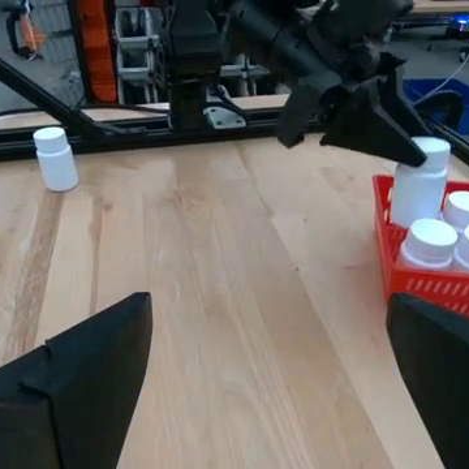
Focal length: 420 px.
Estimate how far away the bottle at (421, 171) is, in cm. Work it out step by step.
Real size ≈ 6.9 cm
Endpoints: (413, 221), (427, 137)
Apparent size = √((427 - 413)² + (221 - 137)²) = 85 px
Distance = focal length · real size / apparent size = 420 · 6.9 / 85 = 34.1 cm
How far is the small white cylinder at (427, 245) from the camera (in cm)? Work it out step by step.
Real size ≈ 4.2 cm
Endpoints: (423, 269), (433, 219)
Apparent size = √((433 - 423)² + (269 - 219)²) = 51 px
Distance = focal length · real size / apparent size = 420 · 4.2 / 51 = 34.6 cm
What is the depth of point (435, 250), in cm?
33.1
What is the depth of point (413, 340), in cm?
9.3
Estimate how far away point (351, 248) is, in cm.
43.3
